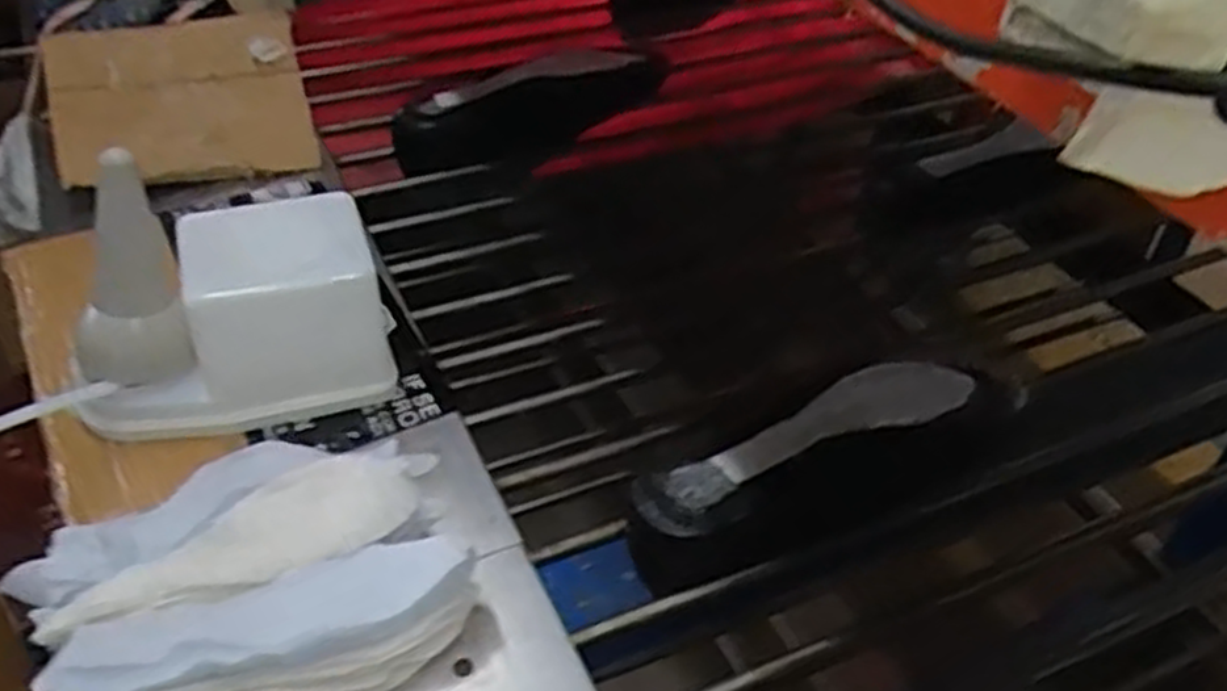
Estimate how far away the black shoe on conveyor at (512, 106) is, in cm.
101.1
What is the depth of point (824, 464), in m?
0.622
